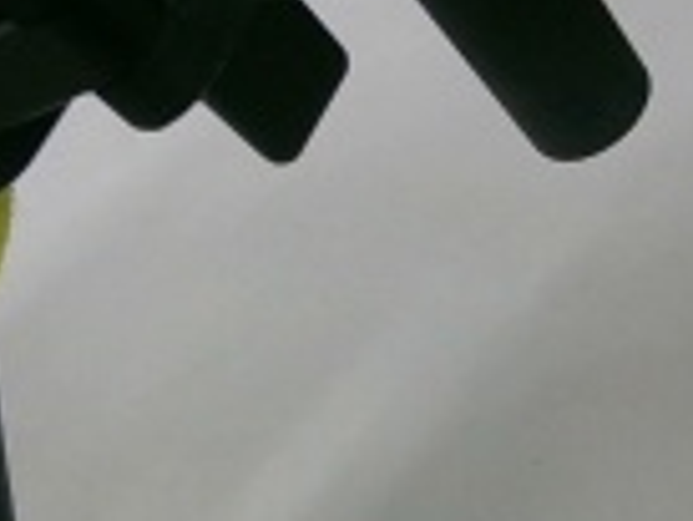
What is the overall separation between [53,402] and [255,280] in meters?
0.072

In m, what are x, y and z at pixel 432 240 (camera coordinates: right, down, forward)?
(0.029, -0.006, 0.354)

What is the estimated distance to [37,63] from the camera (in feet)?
0.321

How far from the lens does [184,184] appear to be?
0.410m

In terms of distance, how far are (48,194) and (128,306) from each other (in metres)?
0.088

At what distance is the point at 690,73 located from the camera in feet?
1.371

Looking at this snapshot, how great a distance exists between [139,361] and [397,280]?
0.080 m

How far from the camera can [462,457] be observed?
0.274m

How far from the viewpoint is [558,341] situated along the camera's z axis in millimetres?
303

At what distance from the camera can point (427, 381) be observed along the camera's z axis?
29.8cm

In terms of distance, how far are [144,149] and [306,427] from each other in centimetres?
18.1

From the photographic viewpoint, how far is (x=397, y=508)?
264mm

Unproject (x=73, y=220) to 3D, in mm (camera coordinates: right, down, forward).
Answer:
(-96, -14, 403)

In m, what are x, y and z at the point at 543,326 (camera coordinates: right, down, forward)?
(0.057, 0.019, 0.310)

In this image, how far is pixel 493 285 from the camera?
32.9cm

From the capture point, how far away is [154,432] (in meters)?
0.301

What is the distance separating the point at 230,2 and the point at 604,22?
9.1 cm
